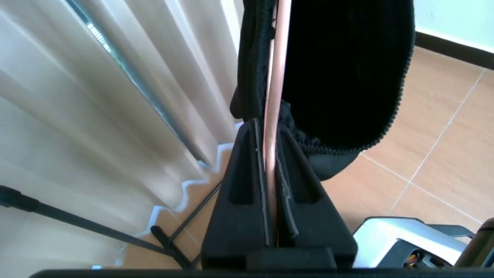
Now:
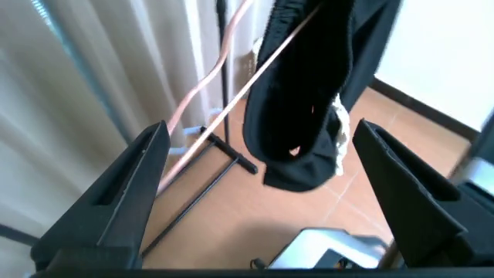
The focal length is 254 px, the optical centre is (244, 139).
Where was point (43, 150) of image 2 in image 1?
[114, 155]
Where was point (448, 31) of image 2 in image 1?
out of view
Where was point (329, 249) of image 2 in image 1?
[400, 240]
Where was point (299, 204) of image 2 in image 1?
[361, 191]
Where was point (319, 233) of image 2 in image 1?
[387, 223]
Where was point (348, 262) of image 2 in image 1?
[425, 254]
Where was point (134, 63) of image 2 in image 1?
[181, 66]
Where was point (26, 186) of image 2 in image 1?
[106, 187]
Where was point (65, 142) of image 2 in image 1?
[131, 147]
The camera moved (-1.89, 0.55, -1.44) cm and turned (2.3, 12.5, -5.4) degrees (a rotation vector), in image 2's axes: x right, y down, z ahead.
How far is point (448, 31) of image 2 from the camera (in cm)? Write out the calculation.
Same point in image 1: out of view, so can't triangulate
Depth: about 124.7 cm
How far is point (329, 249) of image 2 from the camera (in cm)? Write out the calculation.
Same point in image 1: (400, 240)
Lens distortion: small
Without the rotation = (400, 240) rotated by (-2.3, -12.5, 5.4) degrees = (324, 252)
Disparity in x = 324 - 329 = -5 px, too small to triangulate
Depth: about 87.6 cm
